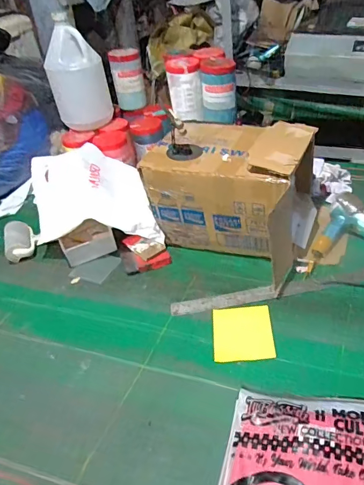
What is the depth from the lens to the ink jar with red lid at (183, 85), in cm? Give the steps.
Opposite edges: (181, 56), (186, 121)
True size across the view ≈ 18.2 cm
Size in pixels = √((186 - 181)² + (121 - 56)²) = 65 px
Focal length ≈ 410 px
Depth = focal length × true size / size in pixels = 410 × 18.2 / 65 = 114.8 cm
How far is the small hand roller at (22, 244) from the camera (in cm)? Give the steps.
Opposite edges: (17, 220), (17, 262)
True size across the view ≈ 10.6 cm
Size in pixels = 262 - 220 = 42 px
Depth = focal length × true size / size in pixels = 410 × 10.6 / 42 = 103.5 cm
